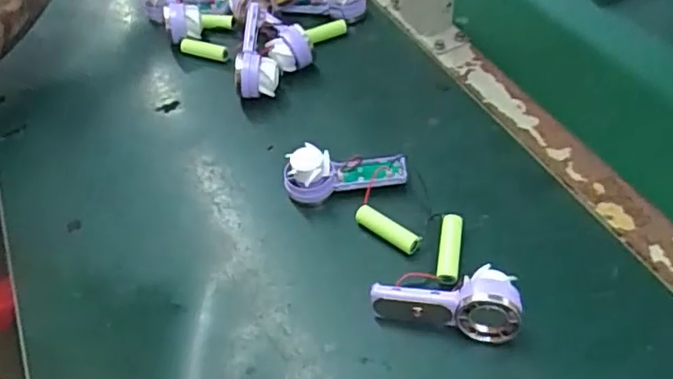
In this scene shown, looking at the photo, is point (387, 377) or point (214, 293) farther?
point (214, 293)

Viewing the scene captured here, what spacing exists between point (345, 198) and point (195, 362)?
168 mm

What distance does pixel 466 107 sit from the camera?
1.796ft

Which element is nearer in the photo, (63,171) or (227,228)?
(227,228)

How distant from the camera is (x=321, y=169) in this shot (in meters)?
0.469

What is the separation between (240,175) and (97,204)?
12.2cm

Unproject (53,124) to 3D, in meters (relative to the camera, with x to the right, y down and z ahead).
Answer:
(-0.276, -0.063, 0.594)

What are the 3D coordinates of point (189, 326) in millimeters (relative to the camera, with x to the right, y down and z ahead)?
(-101, 94, 418)

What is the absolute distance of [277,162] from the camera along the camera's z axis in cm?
52.3

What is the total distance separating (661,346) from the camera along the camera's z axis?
383mm

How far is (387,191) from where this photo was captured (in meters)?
0.483

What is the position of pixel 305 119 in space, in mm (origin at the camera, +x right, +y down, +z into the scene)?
(-28, -64, 559)

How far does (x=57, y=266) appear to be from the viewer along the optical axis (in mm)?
462

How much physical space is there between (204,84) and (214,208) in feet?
0.558

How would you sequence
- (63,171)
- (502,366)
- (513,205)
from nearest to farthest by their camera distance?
(502,366) < (513,205) < (63,171)

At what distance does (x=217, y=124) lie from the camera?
56.9cm

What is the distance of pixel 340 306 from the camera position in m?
0.421

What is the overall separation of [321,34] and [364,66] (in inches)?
2.84

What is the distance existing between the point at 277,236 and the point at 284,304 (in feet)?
0.212

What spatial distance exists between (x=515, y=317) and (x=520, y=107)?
22.2 cm

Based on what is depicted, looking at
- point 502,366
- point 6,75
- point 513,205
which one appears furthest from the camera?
point 6,75

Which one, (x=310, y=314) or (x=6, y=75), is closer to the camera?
(x=310, y=314)

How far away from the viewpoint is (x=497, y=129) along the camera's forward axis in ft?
1.738
